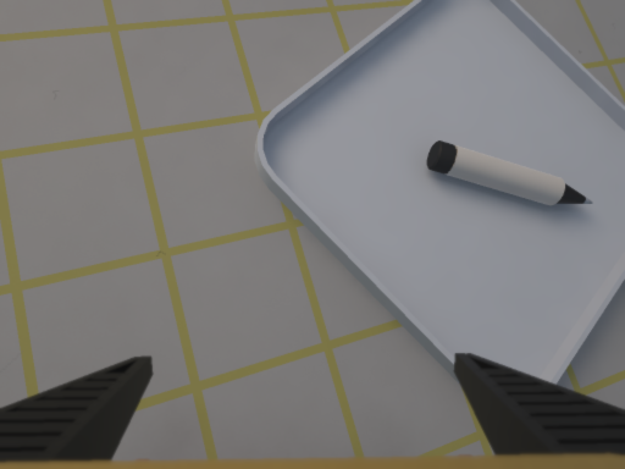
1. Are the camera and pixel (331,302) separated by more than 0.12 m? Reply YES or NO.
YES
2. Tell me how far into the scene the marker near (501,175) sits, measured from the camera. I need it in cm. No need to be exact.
23 cm or so.
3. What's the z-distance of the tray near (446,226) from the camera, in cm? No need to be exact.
I'd estimate 24 cm.
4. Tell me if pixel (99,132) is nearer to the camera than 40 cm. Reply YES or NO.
YES
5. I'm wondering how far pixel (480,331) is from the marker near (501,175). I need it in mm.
Estimated: 81 mm.
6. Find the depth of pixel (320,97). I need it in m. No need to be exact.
Estimated at 0.24 m.
